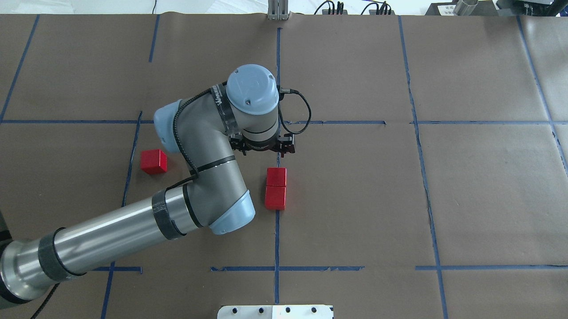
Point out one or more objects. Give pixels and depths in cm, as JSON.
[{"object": "aluminium profile post", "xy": [278, 9], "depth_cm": 99.3}]
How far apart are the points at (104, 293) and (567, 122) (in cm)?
132.3
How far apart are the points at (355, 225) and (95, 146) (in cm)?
73.8
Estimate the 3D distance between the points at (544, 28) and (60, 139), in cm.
154.2
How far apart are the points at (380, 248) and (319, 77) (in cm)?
52.4
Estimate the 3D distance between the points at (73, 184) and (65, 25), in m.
0.568
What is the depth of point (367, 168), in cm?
85.2
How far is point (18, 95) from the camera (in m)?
0.923
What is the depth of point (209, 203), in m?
0.467
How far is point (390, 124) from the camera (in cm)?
89.8
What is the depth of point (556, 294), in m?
0.739
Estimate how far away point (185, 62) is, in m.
0.969
